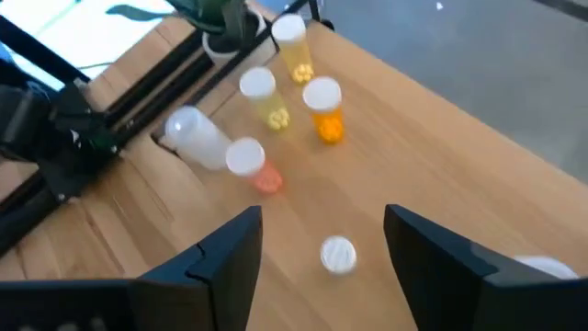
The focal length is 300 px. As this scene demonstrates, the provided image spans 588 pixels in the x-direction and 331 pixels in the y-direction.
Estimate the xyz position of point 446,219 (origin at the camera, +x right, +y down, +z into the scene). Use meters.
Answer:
(0.109, 0.039, 0.220)

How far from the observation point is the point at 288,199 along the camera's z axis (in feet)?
0.822

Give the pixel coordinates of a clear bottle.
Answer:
(196, 138)

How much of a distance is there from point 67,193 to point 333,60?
454 millimetres

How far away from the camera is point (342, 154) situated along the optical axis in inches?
10.09

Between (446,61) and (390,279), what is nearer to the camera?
(390,279)

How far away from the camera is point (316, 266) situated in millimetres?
226

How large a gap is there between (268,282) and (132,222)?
12.29 inches

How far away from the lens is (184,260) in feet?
0.214

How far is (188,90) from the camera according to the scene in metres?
0.515

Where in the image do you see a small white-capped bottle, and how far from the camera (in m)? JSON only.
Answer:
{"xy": [339, 255], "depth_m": 0.161}

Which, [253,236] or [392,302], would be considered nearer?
[253,236]

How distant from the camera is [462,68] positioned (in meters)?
1.353

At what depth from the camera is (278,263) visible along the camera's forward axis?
0.760 ft

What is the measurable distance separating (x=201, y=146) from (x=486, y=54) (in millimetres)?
1544

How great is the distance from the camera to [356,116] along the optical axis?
26.7cm

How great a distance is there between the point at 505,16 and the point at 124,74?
5.450 feet

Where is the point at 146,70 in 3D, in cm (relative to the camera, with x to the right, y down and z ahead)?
(-28.6, -17.9, 55.1)

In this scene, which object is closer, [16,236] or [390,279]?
[390,279]
